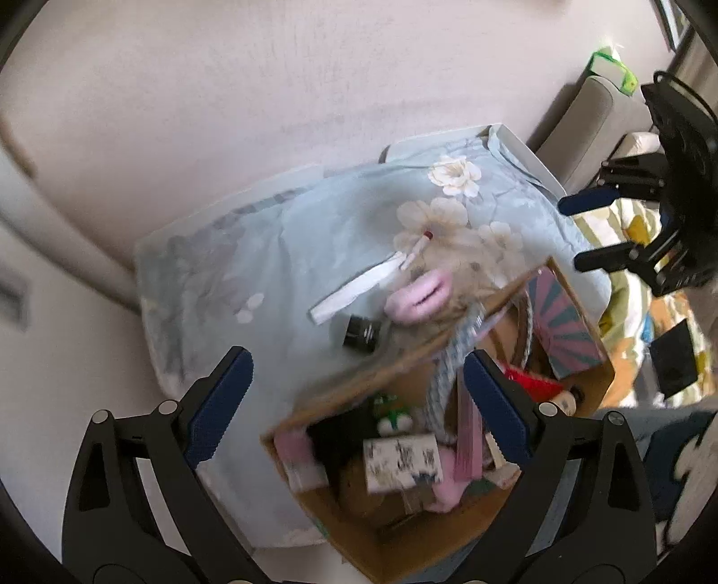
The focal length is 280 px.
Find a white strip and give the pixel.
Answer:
(354, 287)

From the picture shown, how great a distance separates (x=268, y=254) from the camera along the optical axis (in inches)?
11.61

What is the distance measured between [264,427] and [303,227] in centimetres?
23.5

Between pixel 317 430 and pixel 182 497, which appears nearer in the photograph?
pixel 182 497

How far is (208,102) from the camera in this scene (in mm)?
198

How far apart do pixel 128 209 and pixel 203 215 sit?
93 millimetres

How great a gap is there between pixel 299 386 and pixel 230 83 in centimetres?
32.2

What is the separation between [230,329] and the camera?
10.00 inches

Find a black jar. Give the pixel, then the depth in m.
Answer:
[362,334], 0.276 m

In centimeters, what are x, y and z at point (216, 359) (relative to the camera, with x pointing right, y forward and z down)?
(-13.8, 23.8, 6.2)

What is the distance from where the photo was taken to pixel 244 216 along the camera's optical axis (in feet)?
0.946

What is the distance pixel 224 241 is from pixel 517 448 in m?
0.302

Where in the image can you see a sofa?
(583,121)

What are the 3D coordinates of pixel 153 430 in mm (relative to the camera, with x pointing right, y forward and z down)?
(-59, 56, 39)

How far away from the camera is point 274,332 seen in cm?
27.7

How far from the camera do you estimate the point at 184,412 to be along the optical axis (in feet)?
0.218

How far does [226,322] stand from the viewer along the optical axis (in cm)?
25.3

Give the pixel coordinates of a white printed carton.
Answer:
(401, 457)

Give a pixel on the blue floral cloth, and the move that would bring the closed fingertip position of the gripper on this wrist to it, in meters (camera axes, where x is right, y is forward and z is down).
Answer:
(251, 265), offset (-0.114, 0.151, -0.068)

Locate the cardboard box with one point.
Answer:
[395,545]

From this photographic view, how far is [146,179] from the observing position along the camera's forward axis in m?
0.225

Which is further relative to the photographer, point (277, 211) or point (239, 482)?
point (277, 211)

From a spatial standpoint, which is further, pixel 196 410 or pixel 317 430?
pixel 317 430
